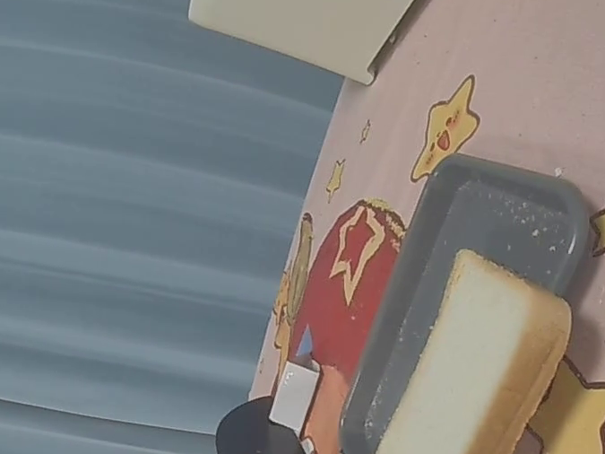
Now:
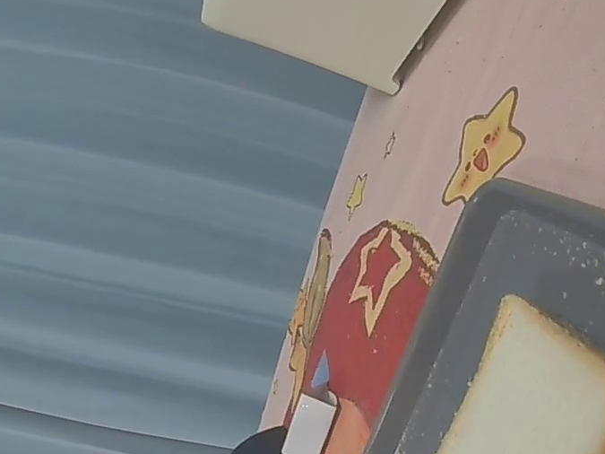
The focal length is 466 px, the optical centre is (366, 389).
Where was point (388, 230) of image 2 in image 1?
[364, 208]
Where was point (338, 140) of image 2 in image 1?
[317, 129]
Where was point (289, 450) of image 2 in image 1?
[276, 416]
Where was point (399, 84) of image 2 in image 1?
[373, 75]
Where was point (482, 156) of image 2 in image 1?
[444, 137]
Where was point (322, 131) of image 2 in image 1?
[301, 121]
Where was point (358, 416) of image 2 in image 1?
[338, 378]
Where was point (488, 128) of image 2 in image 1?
[449, 112]
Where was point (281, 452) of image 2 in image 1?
[269, 418]
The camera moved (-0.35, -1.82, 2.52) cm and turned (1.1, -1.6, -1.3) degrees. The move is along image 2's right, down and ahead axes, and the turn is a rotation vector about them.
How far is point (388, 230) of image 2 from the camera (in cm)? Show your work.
Same point in image 1: (364, 208)
Lens distortion: too large to triangulate
Depth ~ 28.5 cm
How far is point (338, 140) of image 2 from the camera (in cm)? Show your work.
Same point in image 1: (317, 129)
Lens distortion: too large to triangulate
Depth ~ 85.9 cm
